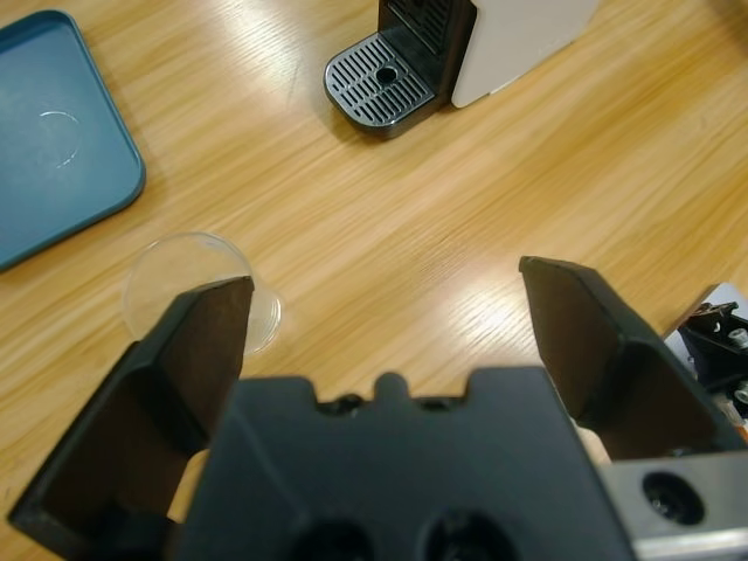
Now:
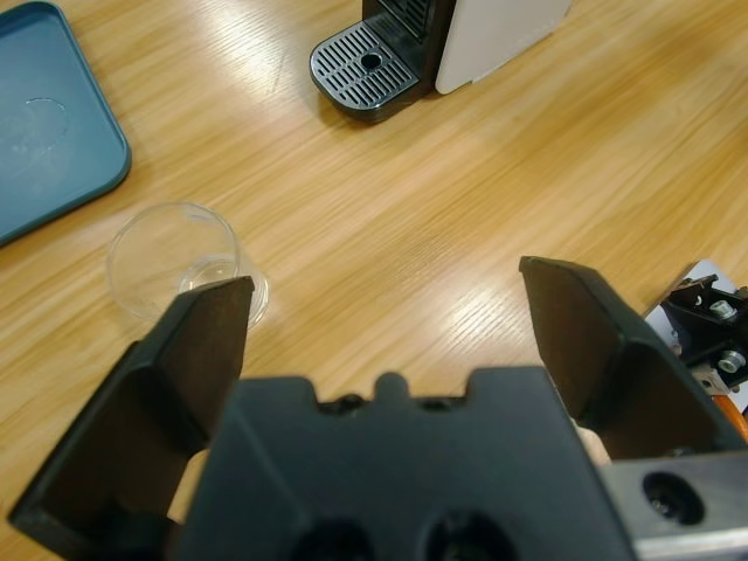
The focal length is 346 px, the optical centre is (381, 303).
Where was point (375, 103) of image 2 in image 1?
[390, 120]
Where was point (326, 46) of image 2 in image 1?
[341, 59]
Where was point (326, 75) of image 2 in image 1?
[341, 90]
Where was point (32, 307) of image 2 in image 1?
[49, 324]
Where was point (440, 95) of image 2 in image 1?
[456, 108]
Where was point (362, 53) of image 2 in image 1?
[378, 66]
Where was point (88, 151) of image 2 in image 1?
[103, 166]
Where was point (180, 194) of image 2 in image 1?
[194, 211]
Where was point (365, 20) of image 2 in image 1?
[381, 31]
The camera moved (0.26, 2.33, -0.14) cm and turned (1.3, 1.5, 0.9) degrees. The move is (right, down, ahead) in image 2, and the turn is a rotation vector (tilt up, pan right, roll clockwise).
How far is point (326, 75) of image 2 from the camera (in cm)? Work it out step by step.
Same point in image 1: (341, 90)
Lens distortion: small
Without the rotation = (341, 90) rotated by (-1.3, -1.5, -0.9) degrees = (329, 101)
Disparity in y = 101 - 75 = 26 px
Pixels from centre = 101 - 303 = -202 px
Depth = (focal length * move down - pixels from centre * move ahead) / disparity = (346 * 2.33 - (-202) * (-0.14)) / 26 = (806.18 - 28.28) / 26 = 777.9 / 26 = 29.9 cm
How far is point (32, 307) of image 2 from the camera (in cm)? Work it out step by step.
Same point in image 1: (49, 324)
Lens distortion: too large to triangulate
Estimated depth ~ 26.1 cm
